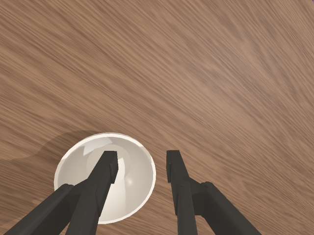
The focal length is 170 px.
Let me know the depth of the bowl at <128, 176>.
About 20.5 cm from the camera.

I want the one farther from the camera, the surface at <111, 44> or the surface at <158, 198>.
the surface at <158, 198>

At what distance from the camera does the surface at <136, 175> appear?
Depth: 20.2 cm.

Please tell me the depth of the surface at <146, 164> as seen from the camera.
About 19.0 cm.

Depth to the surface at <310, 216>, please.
I'd say 31.8 cm.

